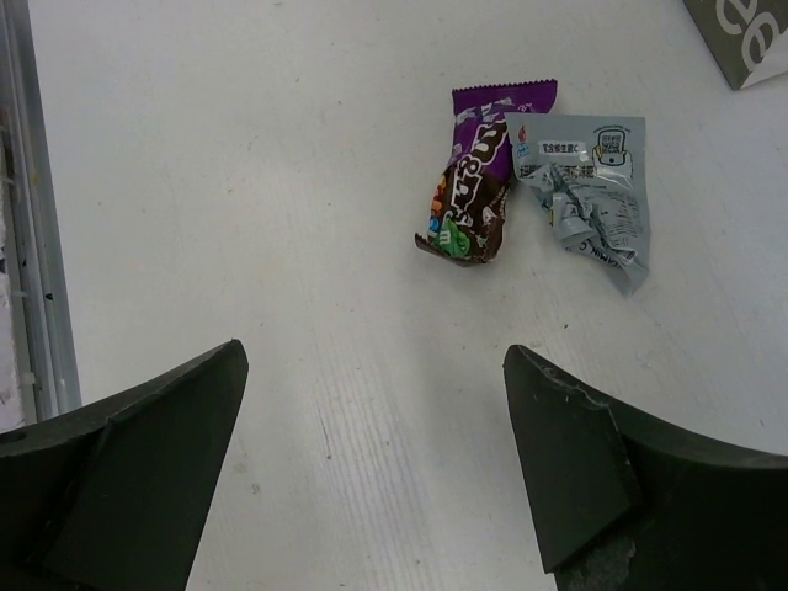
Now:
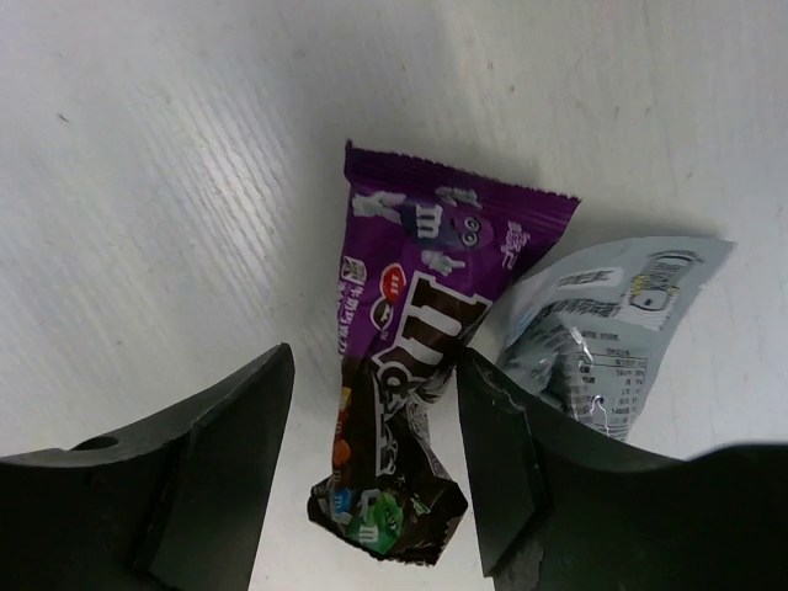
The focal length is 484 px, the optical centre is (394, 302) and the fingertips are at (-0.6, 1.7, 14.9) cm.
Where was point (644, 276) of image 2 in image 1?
[599, 146]
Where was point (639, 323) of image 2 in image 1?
[615, 174]
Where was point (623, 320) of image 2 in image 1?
[603, 174]
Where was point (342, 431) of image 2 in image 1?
[438, 195]
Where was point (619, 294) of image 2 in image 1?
[591, 158]
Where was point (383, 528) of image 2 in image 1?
[455, 242]
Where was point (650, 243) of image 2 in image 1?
[589, 122]
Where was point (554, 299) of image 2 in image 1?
[547, 161]
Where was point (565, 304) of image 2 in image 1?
[558, 166]
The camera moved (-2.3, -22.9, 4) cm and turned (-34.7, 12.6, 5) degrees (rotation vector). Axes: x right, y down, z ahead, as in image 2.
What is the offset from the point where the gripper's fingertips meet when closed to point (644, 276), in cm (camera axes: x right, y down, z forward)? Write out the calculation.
Match in image 1: (599, 146)
Lens distortion: small
With the camera's turn undone = (599, 146) rotated by (34.7, -12.6, -5) degrees = (518, -315)
Disparity in y = -315 − 276 = -591 px
Pixels from centre = -315 − 302 = -617 px
Depth = (focal length × move down − pixels from centre × move ahead) / disparity = (484 × (-22.9) − (-617) × 4) / (-591) = (-11083.6 − (-2468)) / (-591) = -8615.6 / (-591) = 14.6 cm
Right of the camera = (x − centre x) × depth / focal length = (644 − 394) × 14.6 / 484 = 7.5 cm
Down from the camera = (y − centre y) × depth / focal length = (276 − 302) × 14.6 / 484 = -0.8 cm
Offset = (right, down, depth) − fingertips = (7.5, -0.8, 14.6) − (-0.6, 1.7, 14.9) = (8.1, -2.5, -0.3) cm
Would the fingertips close on that exact spot? no
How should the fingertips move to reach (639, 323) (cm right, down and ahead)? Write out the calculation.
Match in image 1: (615, 174)
Lens distortion: small
With the camera's turn undone = (615, 174) rotated by (34.7, -12.6, -5) degrees = (533, -253)
Disparity in y = -253 − 323 = -576 px
Pixels from centre = -253 − 302 = -555 px
Depth = (focal length × move down − pixels from centre × move ahead) / disparity = (484 × (-22.9) − (-555) × 4) / (-576) = (-11083.6 − (-2220)) / (-576) = -8863.6 / (-576) = 15.4 cm
Right of the camera = (x − centre x) × depth / focal length = (639 − 394) × 15.4 / 484 = 7.8 cm
Down from the camera = (y − centre y) × depth / focal length = (323 − 302) × 15.4 / 484 = 0.7 cm
Offset = (right, down, depth) − fingertips = (7.8, 0.7, 15.4) − (-0.6, 1.7, 14.9) = (8.4, -1.0, 0.5) cm
Would the fingertips close on that exact spot? no
